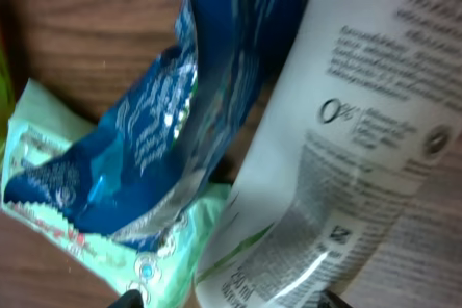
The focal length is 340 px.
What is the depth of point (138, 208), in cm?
10.6
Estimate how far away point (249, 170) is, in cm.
10.7
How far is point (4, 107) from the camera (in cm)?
16.5
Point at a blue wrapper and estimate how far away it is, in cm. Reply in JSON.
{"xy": [125, 180], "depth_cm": 10.5}
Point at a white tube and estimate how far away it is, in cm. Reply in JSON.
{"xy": [399, 63], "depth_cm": 6.7}
